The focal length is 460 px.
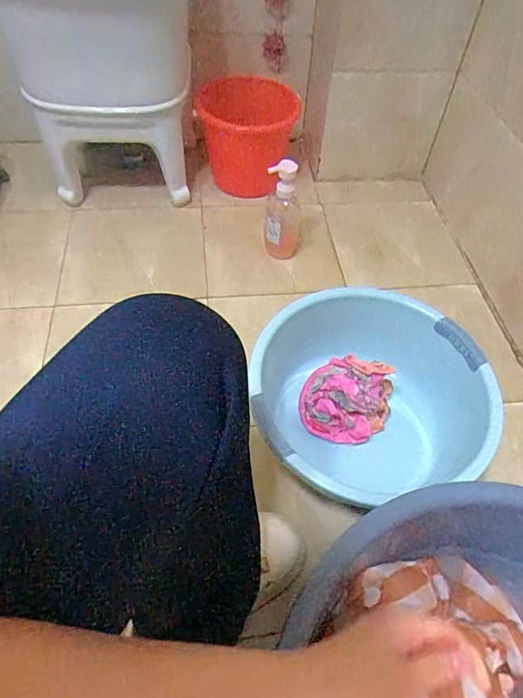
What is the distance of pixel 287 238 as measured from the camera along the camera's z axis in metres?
0.999

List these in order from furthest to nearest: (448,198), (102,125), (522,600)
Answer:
(448,198)
(102,125)
(522,600)

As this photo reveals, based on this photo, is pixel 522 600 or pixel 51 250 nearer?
pixel 522 600

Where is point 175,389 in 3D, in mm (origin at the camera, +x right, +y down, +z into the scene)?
(-66, 31, 359)

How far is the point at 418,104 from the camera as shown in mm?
1109

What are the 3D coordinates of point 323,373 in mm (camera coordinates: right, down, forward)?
(102, 40, 743)

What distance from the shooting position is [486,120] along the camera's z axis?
3.474 feet

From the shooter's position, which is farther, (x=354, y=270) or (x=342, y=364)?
(x=354, y=270)

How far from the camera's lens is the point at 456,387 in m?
0.715

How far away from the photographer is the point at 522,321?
0.883 m

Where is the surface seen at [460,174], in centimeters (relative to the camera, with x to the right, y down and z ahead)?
(51.5, -45.2, 116.6)

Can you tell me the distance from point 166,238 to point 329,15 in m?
0.626

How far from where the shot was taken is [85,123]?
91.9 cm

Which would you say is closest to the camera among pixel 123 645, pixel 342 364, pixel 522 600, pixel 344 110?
pixel 123 645

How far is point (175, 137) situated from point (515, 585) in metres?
1.029

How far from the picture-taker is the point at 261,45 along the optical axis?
42.86 inches

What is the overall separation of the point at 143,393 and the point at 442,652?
27.1 centimetres

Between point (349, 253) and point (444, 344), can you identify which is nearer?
point (444, 344)

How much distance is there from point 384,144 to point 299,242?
40.1 centimetres

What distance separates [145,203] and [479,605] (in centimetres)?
102.1

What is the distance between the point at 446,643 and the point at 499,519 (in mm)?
294

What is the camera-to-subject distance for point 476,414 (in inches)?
26.35

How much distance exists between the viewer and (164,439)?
1.234 feet
